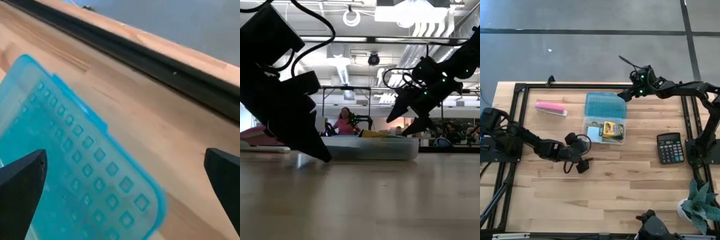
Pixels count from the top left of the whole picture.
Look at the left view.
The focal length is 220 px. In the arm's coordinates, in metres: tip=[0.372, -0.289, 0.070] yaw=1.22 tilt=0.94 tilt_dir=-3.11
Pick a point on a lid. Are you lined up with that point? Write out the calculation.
Lid: at (68, 174)
Where the gripper would land if lowered straight down: (165, 186)
Offset right in the picture ≈ -0.088 m
Offset up in the picture ≈ 0.017 m
Picture right, in the arm's axes = (cos(yaw), sin(yaw)) = (cos(1.22), sin(1.22)) = (0.344, 0.939)
Picture up, in the arm's axes = (-sin(yaw), cos(yaw)) = (-0.939, 0.344)
Move = offset right × picture right + offset up × picture up = -0.088 × (0.344, 0.939) + 0.017 × (-0.939, 0.344) = (-0.046, -0.077) m
New position = tip + move = (0.372, -0.289) + (-0.046, -0.077) = (0.326, -0.366) m
Distance to move = √((-0.046)² + (-0.077)²) = 0.090 m
Lined up (within 0.02 m)? 0.090 ≥ 0.02, so no
